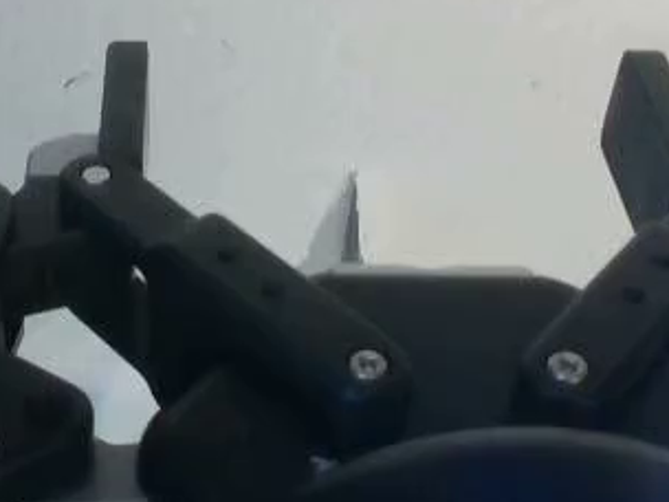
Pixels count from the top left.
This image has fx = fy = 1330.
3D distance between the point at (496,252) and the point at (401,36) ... 16 cm
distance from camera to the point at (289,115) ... 68 cm
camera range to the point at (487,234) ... 74 cm
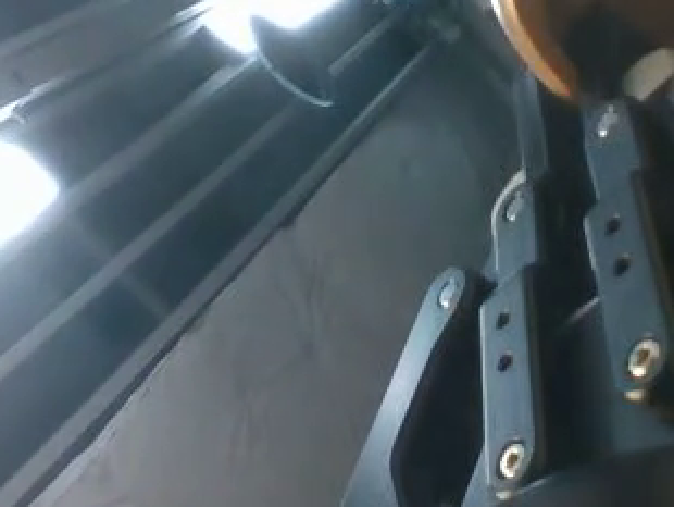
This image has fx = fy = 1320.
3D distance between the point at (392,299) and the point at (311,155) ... 46 cm
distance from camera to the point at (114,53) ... 305 cm
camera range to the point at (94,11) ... 307 cm
